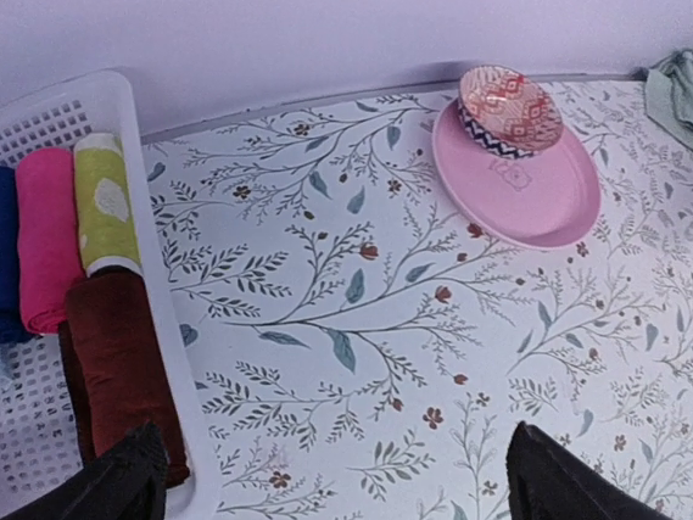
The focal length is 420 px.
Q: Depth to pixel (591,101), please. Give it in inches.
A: It's 19.2 in away.
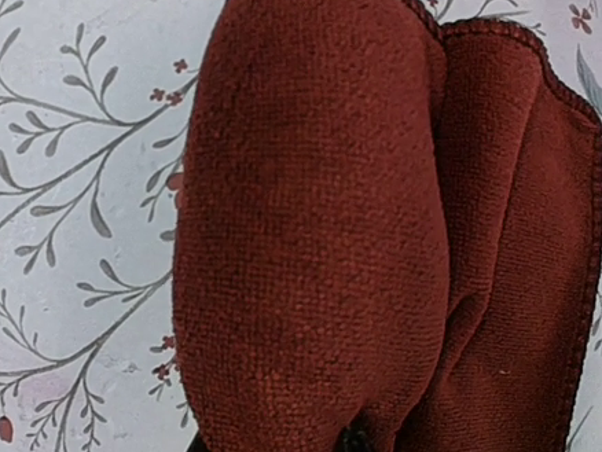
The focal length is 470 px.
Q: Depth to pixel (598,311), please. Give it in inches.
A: It's 5.5 in away.
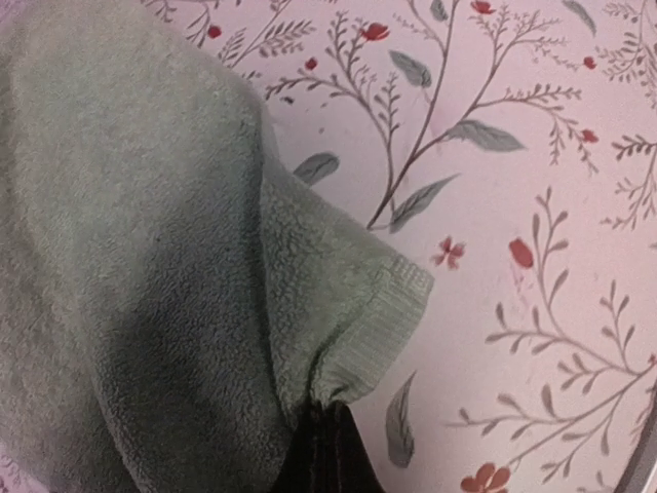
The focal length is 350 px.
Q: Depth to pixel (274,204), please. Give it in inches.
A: It's 4.4 in away.
